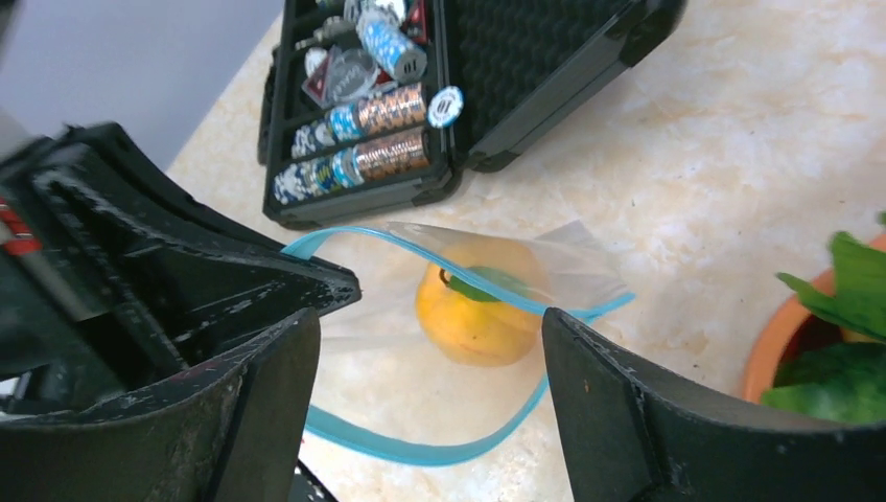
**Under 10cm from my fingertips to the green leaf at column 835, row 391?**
No.

